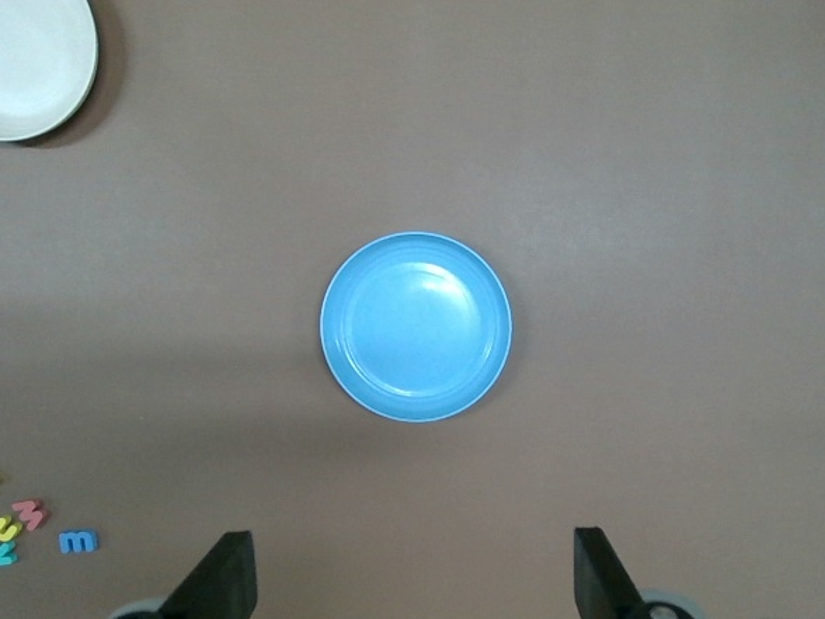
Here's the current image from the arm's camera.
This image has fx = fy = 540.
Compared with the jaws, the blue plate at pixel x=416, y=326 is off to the left.
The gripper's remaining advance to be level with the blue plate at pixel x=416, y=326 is seventeen inches.
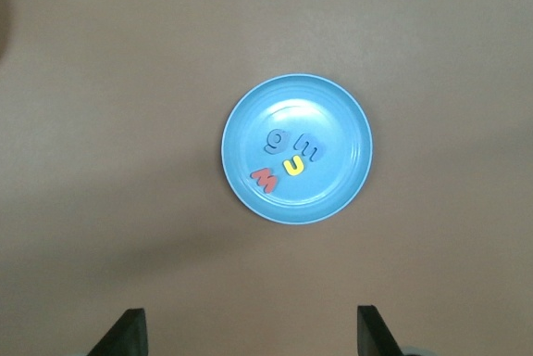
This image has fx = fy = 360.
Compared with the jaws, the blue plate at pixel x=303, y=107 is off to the right.
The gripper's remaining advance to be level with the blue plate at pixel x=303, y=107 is thirteen inches.
